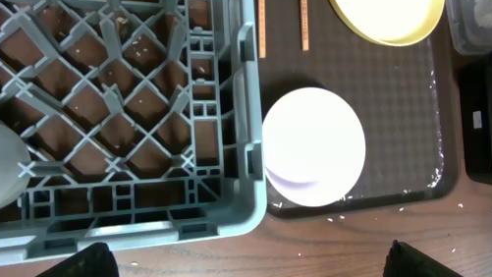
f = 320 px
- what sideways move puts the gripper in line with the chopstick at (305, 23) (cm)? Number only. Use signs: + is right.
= 7.0
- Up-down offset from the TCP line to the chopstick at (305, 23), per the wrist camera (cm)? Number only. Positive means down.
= -3.9
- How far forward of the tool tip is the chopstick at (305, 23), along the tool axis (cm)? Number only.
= 33.0
